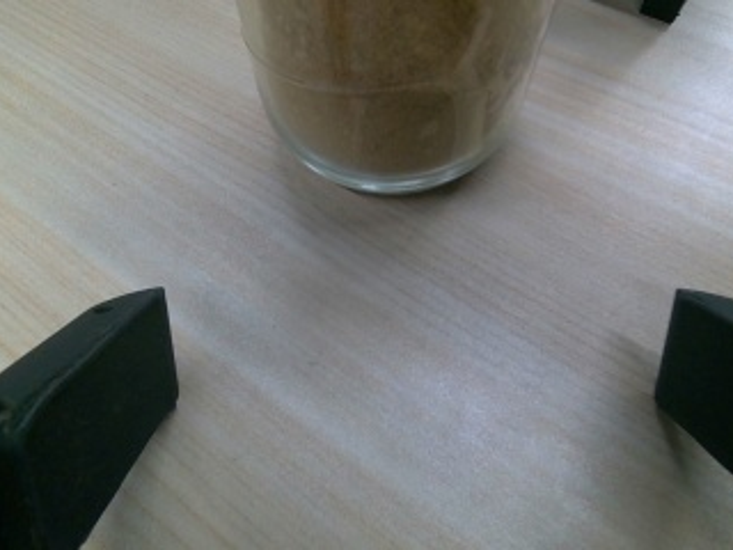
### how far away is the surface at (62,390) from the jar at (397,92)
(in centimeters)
~8.4 centimeters

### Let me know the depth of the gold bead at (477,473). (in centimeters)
not in view

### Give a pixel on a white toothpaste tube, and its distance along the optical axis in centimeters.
not in this picture

